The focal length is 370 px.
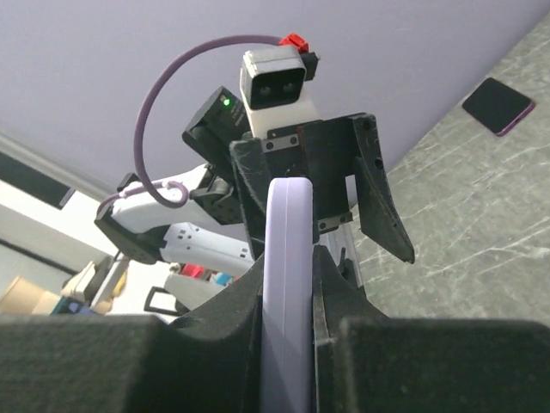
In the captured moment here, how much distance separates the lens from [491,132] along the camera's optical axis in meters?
0.568

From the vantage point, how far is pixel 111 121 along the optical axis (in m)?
0.785

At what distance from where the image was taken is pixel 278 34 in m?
0.684

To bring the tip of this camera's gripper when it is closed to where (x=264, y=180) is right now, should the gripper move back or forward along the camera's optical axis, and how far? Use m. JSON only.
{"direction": "forward", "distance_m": 0.121}

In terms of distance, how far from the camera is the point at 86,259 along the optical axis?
328.9 cm

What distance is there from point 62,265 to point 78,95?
9.835 feet

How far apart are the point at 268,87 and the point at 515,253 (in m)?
0.363

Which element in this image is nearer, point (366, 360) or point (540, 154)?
point (366, 360)

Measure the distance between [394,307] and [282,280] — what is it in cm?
51.9

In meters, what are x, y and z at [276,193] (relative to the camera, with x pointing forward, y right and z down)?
(0.105, 0.001, -0.004)

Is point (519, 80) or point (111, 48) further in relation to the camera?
point (111, 48)

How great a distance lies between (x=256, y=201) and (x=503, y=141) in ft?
1.511

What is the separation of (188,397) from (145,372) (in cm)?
1.5

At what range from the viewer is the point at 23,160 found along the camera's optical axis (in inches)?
32.13

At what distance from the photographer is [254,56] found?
0.268 meters

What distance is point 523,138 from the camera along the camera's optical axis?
0.507 meters

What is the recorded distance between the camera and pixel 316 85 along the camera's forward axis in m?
0.731

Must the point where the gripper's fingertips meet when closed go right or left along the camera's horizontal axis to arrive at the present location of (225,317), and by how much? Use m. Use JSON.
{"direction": "left", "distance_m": 0.020}

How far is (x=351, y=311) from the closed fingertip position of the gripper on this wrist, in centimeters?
7.0

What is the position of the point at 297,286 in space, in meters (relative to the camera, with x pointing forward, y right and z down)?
(0.090, 0.006, 0.019)

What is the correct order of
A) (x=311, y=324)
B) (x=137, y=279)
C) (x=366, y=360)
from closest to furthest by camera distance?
(x=366, y=360) → (x=311, y=324) → (x=137, y=279)

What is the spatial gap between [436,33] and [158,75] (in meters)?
0.532

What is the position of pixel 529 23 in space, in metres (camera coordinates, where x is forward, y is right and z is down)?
(0.631, 0.466, -0.335)

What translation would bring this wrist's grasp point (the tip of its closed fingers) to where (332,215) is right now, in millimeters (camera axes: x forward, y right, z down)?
(176, 41, -10)

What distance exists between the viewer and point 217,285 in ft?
3.775

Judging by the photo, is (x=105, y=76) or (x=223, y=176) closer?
(x=223, y=176)

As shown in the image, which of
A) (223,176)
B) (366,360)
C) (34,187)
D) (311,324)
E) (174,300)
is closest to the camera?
(366,360)
